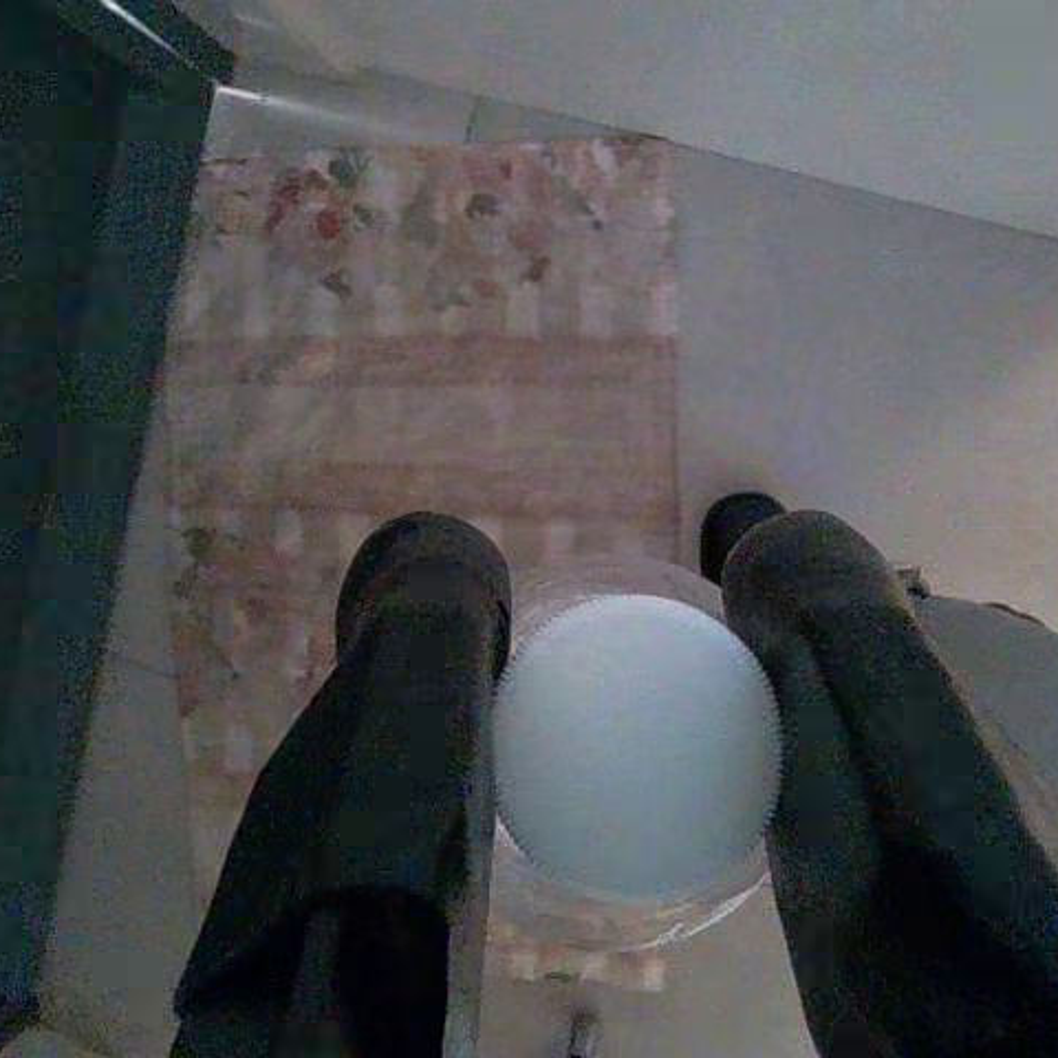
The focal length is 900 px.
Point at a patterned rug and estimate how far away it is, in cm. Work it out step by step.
Pixel: (415, 329)
Opposite edges: (172, 529), (676, 508)
Apparent span = √((676 − 172)² + (529 − 508)²) = 504 px
Real span ≈ 38.0 cm
Depth = focal length × real span / apparent span = 900 × 38.0 / 504 = 67.9 cm
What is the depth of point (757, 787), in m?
0.08
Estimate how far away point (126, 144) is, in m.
0.61
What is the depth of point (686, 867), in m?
0.08
